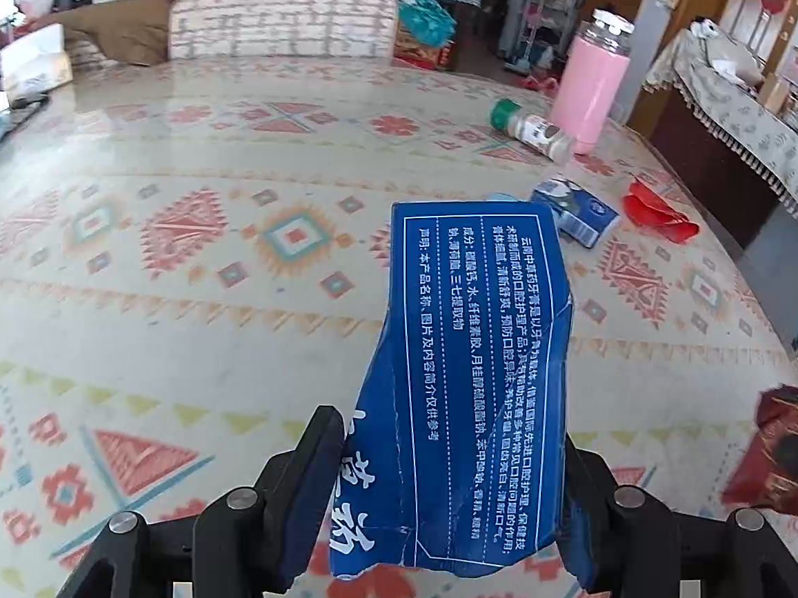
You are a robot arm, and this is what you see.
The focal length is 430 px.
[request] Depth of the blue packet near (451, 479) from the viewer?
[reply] Approx. 8.8 centimeters.
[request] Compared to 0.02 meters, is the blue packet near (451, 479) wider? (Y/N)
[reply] Y.
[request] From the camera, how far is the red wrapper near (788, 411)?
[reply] Approx. 16.8 centimeters.
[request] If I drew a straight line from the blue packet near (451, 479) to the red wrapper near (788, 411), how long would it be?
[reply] Approx. 20.8 centimeters.
